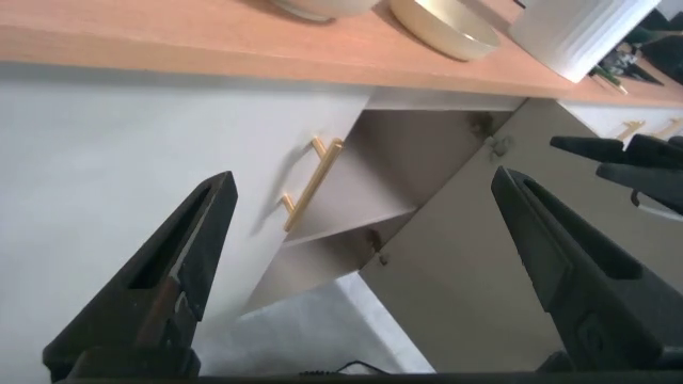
Input: Roughly how far is point (85, 32) from point (257, 192) in the actual scene? Tell me briefly.
Output: Roughly 8.9 inches in a straight line.
Input: Let me check the distance from point (485, 265) to point (383, 19). Tell me briefly.
Output: About 20.8 inches, straight-line.
Input: How far away from the viewer does point (424, 38) sit? Tell me briefly.
Output: About 13.9 inches.
